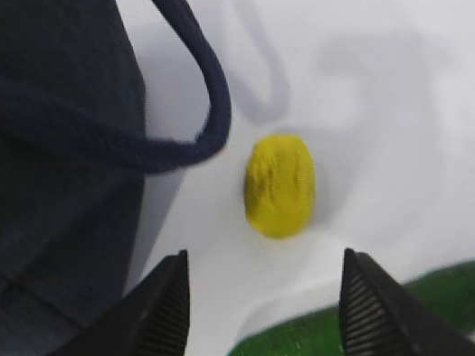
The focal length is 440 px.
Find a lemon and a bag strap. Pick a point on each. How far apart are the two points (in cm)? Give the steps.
Lemon: at (279, 183), depth ≈ 25.8 cm
Bag strap: at (43, 120), depth ≈ 13.6 cm
Offset in the image plane ≈ 7.7 cm
Depth offset = 25.8 - 13.6 = 12.2 cm
Total distance = sqrt(offset in the image plane^2 + depth offset^2) = sqrt(7.7^2 + 12.2^2) = 14.4 cm
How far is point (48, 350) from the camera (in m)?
0.234
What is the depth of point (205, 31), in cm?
37.9
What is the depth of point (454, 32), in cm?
35.7
